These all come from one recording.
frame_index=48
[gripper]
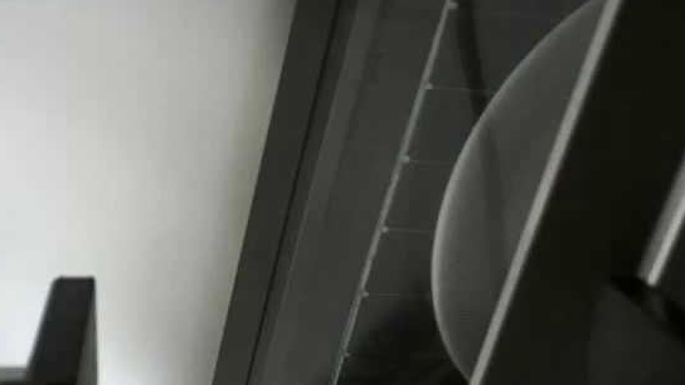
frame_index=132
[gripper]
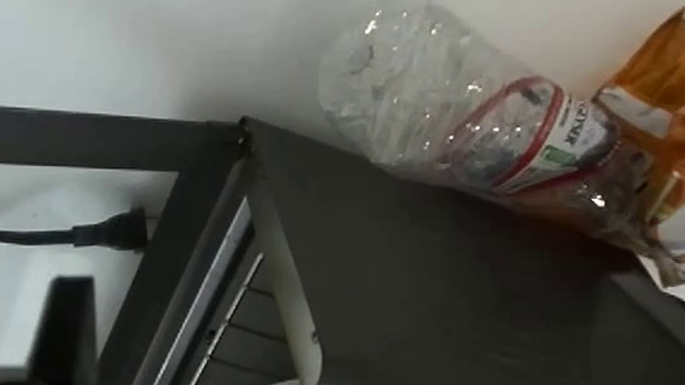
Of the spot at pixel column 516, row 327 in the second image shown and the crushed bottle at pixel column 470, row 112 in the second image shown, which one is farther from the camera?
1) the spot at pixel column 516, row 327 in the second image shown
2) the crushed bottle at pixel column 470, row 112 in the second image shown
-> 2
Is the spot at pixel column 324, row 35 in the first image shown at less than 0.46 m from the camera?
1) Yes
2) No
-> 1
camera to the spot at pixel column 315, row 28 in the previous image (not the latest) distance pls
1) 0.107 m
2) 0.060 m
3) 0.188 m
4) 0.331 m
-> 4
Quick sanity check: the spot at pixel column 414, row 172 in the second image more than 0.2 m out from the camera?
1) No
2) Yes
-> 2
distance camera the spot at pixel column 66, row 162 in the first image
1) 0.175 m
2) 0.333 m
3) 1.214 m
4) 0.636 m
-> 2
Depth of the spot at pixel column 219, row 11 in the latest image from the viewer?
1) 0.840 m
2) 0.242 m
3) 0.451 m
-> 3
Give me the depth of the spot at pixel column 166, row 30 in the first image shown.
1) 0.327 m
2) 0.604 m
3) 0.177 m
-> 1
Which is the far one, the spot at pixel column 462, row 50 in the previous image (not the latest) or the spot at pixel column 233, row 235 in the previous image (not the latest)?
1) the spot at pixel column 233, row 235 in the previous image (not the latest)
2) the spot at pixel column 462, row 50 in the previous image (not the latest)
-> 1
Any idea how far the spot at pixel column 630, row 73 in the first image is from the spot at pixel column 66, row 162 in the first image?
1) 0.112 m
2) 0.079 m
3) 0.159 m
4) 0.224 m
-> 4
